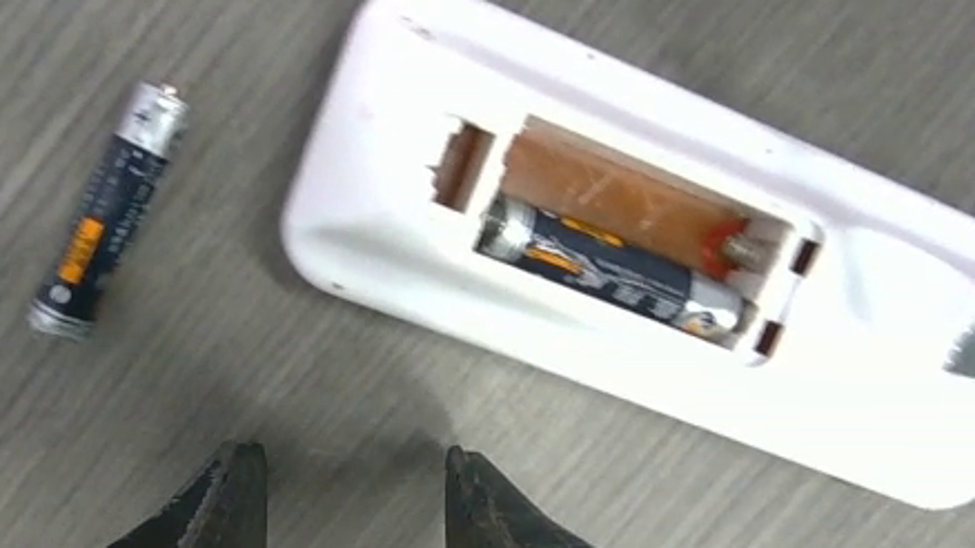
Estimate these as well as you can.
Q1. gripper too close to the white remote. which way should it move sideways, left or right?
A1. left

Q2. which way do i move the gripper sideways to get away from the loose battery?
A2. right

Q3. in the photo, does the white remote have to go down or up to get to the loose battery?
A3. up

